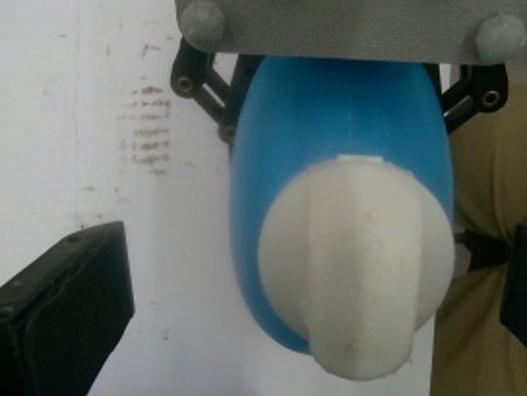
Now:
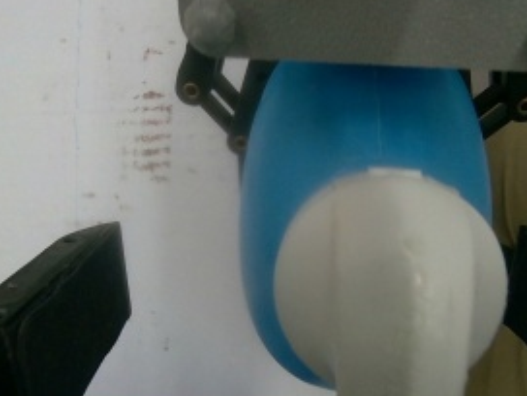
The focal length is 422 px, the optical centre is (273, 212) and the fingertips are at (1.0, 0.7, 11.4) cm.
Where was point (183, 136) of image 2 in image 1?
[181, 131]
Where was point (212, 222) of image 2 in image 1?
[209, 214]
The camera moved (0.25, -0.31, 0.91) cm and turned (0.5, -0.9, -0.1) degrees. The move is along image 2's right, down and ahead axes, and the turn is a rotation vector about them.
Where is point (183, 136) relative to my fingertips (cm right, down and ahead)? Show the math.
In image 1: (181, 131)
Lens distortion: small
Corrected for the turn = (181, 131) rotated by (-0.5, 0.9, 0.1) degrees = (188, 135)
Shift in x = 188 - 183 = 5 px, too small to triangulate
Estimated depth ~ 33.3 cm
Right of the camera = (x - centre x) * depth / focal length = (183 - 273) * 33.3 / 422 = -7.1 cm
Down from the camera = (y - centre y) * depth / focal length = (136 - 212) * 33.3 / 422 = -6.0 cm
Offset = (right, down, depth) - fingertips = (-7.1, -6.0, 33.3) - (1.0, 0.7, 11.4) = (-8.1, -6.7, 21.9) cm
Is that point where the fingertips would close? no
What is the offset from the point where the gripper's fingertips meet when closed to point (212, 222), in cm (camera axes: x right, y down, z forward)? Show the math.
In image 1: (209, 214)
Lens distortion: small
Corrected for the turn = (209, 214) rotated by (-0.5, 0.9, 0.1) degrees = (216, 218)
Shift in x = 216 - 212 = 4 px, too small to triangulate
Estimated depth ~ 33.5 cm
Right of the camera = (x - centre x) * depth / focal length = (212 - 273) * 33.5 / 422 = -4.8 cm
Down from the camera = (y - centre y) * depth / focal length = (222 - 212) * 33.5 / 422 = 0.8 cm
Offset = (right, down, depth) - fingertips = (-4.8, 0.8, 33.5) - (1.0, 0.7, 11.4) = (-5.8, 0.1, 22.1) cm
Is that point where the fingertips would close? no
